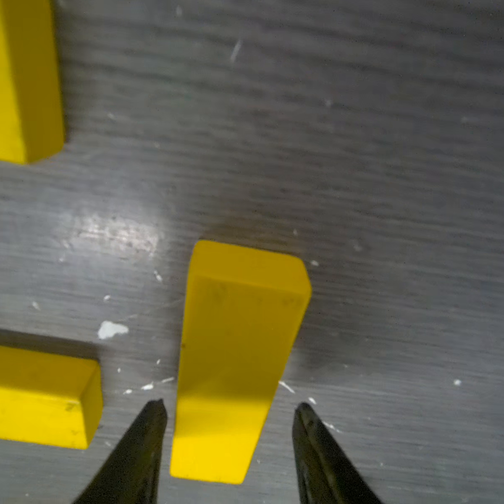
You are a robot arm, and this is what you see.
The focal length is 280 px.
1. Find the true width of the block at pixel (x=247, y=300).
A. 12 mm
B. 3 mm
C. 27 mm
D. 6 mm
C
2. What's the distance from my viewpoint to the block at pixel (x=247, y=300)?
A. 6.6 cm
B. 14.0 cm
A
